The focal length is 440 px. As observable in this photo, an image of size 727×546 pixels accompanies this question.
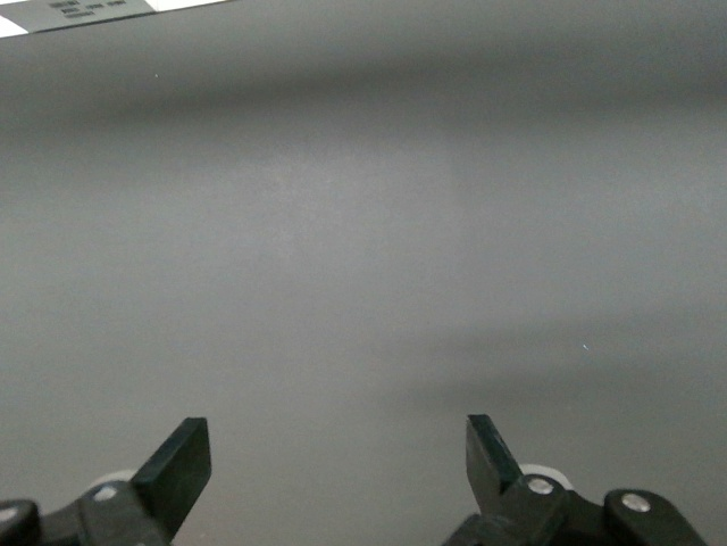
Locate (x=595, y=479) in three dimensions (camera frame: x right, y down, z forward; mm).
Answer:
(282, 248, 538)

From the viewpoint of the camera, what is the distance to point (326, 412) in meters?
0.556

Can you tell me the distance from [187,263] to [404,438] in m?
0.352

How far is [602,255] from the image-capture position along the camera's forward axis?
0.522 meters

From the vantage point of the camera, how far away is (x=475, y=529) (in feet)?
0.275

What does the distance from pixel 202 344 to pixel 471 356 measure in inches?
13.38

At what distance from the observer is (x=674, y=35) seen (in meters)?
0.502

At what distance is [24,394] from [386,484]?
495 mm

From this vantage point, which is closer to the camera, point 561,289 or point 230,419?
point 561,289

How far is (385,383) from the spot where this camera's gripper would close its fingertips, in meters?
0.392

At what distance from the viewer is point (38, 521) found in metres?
0.100

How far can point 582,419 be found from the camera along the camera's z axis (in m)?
0.535

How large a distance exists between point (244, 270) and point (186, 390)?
0.176m

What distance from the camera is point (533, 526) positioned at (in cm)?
9.0

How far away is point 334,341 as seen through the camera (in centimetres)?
55.0

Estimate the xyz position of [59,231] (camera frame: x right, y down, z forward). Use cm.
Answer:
(-39.9, -6.0, 56.7)

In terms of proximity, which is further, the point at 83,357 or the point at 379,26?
the point at 83,357

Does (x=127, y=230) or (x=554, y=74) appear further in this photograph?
(x=127, y=230)

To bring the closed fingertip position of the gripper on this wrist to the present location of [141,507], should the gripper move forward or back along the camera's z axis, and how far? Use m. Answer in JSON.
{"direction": "back", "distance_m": 0.064}

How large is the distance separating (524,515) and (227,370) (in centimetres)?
51.8

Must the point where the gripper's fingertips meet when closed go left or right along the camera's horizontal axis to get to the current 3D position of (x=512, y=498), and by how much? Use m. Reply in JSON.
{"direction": "right", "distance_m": 0.045}

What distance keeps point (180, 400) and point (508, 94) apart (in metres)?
0.559

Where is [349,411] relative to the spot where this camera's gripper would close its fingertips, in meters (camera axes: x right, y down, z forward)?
(-0.012, 0.105, 0.390)

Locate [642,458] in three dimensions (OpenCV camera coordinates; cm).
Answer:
(33.6, 22.1, 53.2)

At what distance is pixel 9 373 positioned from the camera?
22.95 inches
